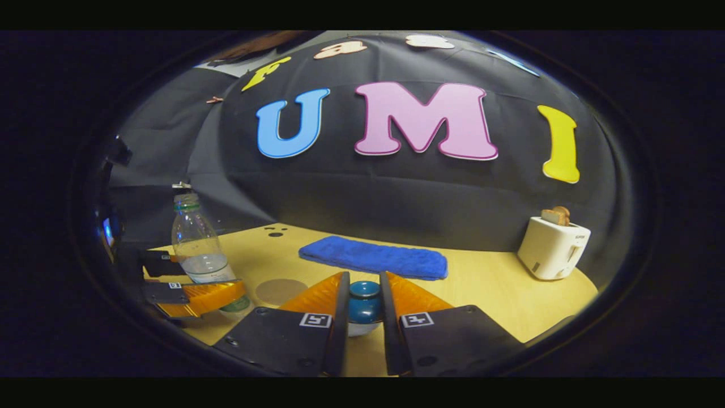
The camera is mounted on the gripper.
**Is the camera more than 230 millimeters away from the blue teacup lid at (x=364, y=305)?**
Nope.

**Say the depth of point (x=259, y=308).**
6.4 centimeters.

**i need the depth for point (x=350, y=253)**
42.2 centimeters.

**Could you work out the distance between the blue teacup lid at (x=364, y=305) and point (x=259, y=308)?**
7.4 centimeters.

